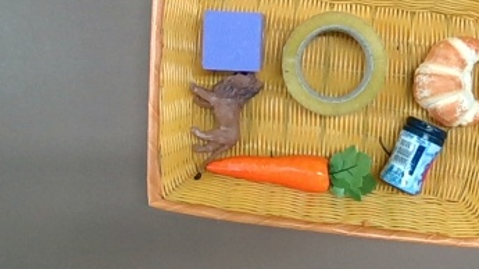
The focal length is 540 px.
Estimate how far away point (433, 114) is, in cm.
58.7
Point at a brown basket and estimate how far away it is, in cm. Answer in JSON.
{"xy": [418, 6], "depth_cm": 59.3}
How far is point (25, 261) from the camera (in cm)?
65.4
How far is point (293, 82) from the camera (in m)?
0.592
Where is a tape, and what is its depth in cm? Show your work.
Pixel: (332, 21)
Edges: (282, 63), (385, 63)
Span in the image = 385 - 282 = 103 px
Actual span ≈ 11.2 cm
Depth = focal length · actual span / span in the image = 540 · 11.2 / 103 = 58.7 cm
